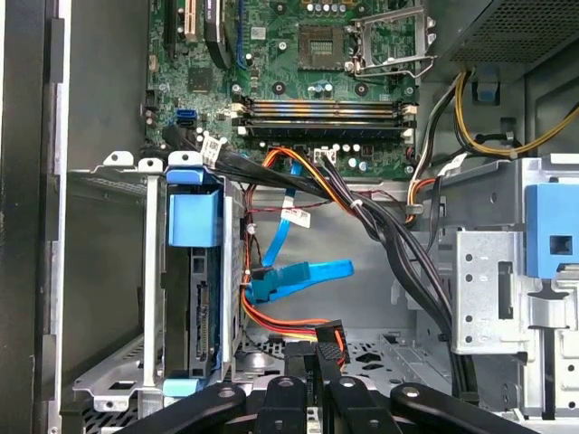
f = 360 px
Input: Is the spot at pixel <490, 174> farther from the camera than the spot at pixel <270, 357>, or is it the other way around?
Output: spot at pixel <270, 357>
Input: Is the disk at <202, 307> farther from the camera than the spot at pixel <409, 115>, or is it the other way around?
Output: spot at pixel <409, 115>
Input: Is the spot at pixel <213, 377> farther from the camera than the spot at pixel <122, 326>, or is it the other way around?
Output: spot at pixel <122, 326>
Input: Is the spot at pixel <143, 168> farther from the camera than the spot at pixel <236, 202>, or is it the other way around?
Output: spot at pixel <236, 202>
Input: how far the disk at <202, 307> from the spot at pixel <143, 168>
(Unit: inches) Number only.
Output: 3.0
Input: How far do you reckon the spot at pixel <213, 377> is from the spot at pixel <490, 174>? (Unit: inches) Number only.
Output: 7.5
